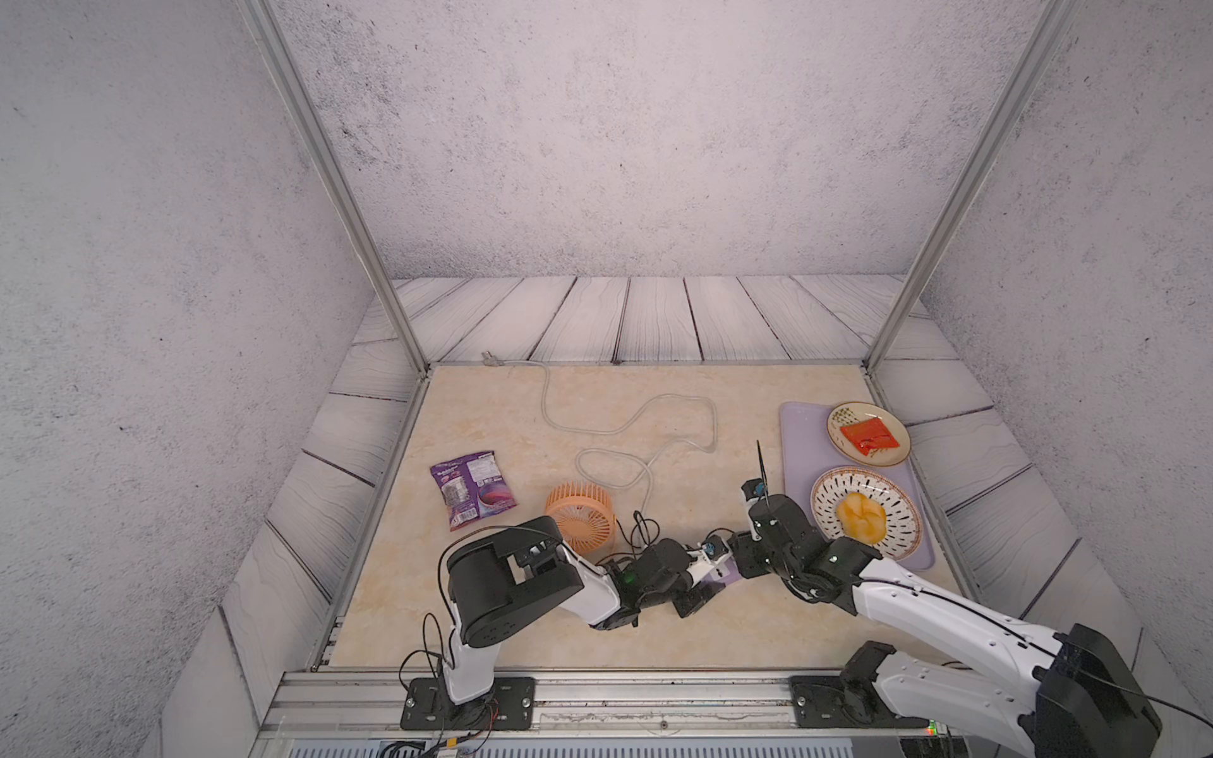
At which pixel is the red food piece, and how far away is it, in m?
(869, 435), 1.056 m
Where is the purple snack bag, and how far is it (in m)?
(474, 487), 0.972 m
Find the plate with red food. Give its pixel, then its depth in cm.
(868, 434), 105.8 cm
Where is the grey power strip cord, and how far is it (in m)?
(600, 463), 1.042 m
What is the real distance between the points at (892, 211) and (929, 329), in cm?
27.4
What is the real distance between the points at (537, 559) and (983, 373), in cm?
88.7
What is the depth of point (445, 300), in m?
1.127
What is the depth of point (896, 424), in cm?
106.9
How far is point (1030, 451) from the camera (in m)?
0.797
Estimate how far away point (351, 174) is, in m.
0.901
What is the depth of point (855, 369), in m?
1.234
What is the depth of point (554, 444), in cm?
107.9
